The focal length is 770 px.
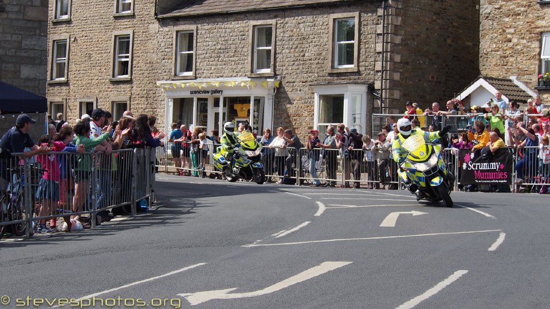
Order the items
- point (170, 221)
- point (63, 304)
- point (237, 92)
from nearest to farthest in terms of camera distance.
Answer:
point (63, 304) → point (170, 221) → point (237, 92)

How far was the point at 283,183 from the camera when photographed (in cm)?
2484

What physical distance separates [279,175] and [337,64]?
8185mm

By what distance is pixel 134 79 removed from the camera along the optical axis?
38.3 meters

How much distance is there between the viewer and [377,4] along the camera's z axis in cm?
3028

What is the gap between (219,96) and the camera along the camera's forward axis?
35125 mm

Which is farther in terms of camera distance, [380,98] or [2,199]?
[380,98]

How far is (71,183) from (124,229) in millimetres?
1190

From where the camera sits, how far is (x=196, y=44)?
35.8 m

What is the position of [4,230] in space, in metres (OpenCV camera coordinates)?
(-4.23, 1.19, 12.12)

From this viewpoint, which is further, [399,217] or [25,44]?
[25,44]

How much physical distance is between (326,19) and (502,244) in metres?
21.6

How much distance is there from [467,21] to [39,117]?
1988cm

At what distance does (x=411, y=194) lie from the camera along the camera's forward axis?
1948cm

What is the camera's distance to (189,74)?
36.2 metres

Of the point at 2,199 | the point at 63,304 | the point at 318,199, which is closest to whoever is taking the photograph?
the point at 63,304

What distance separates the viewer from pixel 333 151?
24.0 m

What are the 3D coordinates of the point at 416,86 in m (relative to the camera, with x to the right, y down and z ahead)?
(5.70, -2.74, 31.28)

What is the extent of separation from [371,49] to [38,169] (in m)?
20.2

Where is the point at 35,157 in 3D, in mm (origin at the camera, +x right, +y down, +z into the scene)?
(-3842, 41, 12438)

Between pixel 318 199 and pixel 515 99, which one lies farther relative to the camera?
pixel 515 99

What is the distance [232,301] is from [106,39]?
33597 millimetres

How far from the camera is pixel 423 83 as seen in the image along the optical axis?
31.7 metres
